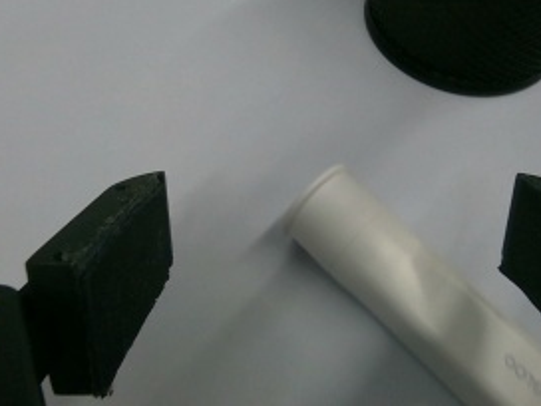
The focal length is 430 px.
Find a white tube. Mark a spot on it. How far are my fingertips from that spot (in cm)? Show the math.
Where the fingertips would meet: pixel (337, 196), depth ≈ 11.4 cm
White tube: pixel (416, 287), depth ≈ 10.8 cm
Ahead = object depth − fingertip depth = 10.8 − 11.4 = -0.6 cm
Right of the fingertips ≈ 2.0 cm
Down from the fingertips ≈ 2.3 cm
Distance = √(ahead² + right² + down²) = √((-0.6)² + 2.0² + 2.3²) = 3.1 cm
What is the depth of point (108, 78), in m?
0.17
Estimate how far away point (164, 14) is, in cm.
18.6
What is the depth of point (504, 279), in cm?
13.2
